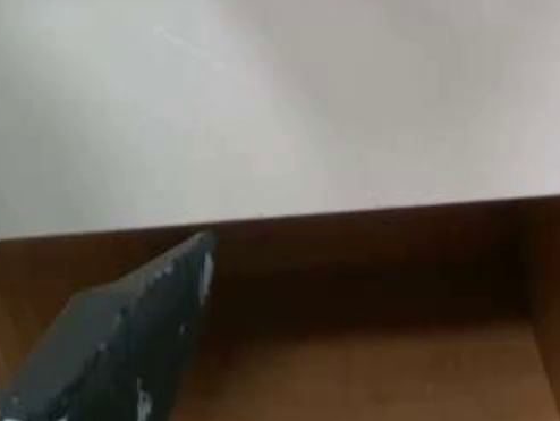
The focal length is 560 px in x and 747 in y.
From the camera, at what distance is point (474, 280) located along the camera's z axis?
1.871 feet

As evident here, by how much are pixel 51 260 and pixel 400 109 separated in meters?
0.252

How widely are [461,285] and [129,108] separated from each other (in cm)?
40.6

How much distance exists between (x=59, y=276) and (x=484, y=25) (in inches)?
11.91

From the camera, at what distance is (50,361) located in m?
0.091

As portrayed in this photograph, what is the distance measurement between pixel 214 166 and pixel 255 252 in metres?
0.366

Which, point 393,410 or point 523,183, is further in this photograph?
point 393,410

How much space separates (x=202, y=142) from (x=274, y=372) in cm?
28.8

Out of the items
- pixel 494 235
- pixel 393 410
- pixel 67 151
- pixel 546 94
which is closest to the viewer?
pixel 546 94

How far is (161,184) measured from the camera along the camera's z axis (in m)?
0.292

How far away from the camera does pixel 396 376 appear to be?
1.622 feet

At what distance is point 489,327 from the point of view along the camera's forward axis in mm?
514

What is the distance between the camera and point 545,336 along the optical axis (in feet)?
1.503

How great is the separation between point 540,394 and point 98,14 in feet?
1.305

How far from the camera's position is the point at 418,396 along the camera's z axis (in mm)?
471

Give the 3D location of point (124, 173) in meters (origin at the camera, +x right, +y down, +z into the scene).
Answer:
(-0.075, -0.013, 0.292)

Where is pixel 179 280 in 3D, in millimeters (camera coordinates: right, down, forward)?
(-20, 11, 116)

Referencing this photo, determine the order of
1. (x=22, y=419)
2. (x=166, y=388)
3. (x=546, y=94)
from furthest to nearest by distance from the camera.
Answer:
1. (x=546, y=94)
2. (x=166, y=388)
3. (x=22, y=419)

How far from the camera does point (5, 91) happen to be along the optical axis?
0.286 metres

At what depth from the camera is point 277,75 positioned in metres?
0.261

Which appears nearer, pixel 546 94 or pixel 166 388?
pixel 166 388

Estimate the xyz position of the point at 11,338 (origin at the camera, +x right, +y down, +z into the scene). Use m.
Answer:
(-0.156, 0.058, 0.356)

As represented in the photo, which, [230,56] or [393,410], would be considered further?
[393,410]
